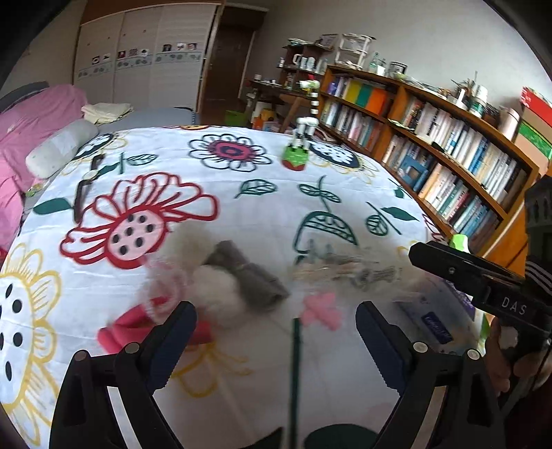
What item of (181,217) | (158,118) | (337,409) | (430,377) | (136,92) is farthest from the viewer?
(136,92)

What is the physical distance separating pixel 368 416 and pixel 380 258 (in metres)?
0.193

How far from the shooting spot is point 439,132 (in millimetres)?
707

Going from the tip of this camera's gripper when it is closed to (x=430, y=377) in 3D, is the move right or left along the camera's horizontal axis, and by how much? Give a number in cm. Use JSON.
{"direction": "right", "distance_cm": 5.2}

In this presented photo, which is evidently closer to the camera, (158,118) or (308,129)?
(308,129)

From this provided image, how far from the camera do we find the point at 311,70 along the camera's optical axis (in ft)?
4.986

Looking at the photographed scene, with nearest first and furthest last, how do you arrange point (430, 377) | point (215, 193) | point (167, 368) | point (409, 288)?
point (430, 377) → point (167, 368) → point (409, 288) → point (215, 193)

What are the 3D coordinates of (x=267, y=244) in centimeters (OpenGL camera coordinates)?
(-1.0, -0.1, -22.4)

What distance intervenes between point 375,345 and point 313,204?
0.231m

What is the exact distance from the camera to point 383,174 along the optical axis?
1.596 ft

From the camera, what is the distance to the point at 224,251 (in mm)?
177

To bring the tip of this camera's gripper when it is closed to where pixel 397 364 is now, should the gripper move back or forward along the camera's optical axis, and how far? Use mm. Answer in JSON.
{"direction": "back", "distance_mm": 68}

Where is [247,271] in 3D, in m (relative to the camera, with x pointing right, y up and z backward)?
(-0.024, -0.023, -0.167)

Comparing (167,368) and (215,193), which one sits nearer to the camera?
(167,368)

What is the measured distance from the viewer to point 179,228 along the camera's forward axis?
0.206 metres

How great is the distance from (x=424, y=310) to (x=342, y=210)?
184 millimetres

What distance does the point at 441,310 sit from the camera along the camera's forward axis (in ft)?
0.540

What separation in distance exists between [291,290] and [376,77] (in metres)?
1.364

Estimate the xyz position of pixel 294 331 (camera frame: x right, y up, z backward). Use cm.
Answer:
(1.4, -7.3, -16.7)

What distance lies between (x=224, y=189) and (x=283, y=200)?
0.267 ft

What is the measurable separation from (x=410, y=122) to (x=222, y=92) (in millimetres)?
4227

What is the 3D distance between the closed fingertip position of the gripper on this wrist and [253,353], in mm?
55

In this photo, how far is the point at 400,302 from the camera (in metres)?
0.209

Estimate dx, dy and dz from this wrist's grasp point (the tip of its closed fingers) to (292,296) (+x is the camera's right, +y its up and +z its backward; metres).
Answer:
(0.013, -0.013, -0.058)

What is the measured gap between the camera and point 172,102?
244.9 cm

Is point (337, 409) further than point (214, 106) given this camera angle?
No

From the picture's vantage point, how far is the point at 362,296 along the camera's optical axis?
0.208 m
